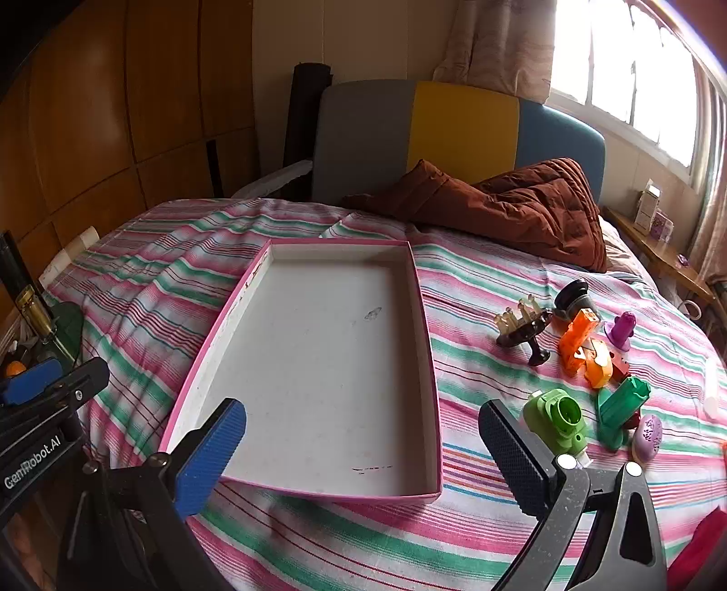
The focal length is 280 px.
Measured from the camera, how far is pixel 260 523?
14.0 centimetres

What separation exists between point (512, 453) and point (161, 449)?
0.659 feet

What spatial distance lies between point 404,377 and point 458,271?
19.1cm

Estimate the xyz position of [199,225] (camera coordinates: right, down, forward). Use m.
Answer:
(-0.327, -0.186, 0.474)

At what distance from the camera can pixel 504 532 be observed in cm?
12.9

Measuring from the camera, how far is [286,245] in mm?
353

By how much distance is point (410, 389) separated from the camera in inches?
8.57

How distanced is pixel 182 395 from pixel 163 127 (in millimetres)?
1123

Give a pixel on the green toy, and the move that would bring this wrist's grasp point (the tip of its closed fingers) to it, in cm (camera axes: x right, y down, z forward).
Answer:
[555,419], offset (14.2, 3.9, 3.0)

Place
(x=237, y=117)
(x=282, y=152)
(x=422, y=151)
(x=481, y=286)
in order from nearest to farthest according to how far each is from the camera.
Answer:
1. (x=481, y=286)
2. (x=422, y=151)
3. (x=237, y=117)
4. (x=282, y=152)

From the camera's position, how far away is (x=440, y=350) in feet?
0.833

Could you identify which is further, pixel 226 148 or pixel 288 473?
pixel 226 148

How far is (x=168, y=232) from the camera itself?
1.616 feet

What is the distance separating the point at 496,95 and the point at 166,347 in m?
1.114

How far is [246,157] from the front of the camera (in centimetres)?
120.7

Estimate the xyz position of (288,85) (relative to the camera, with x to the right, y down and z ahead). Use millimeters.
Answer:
(-367, -1163, 1003)

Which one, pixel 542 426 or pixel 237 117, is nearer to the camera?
pixel 542 426

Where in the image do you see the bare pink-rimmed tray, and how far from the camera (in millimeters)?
(423, 344), 224 millimeters

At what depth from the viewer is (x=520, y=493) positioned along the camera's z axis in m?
0.065
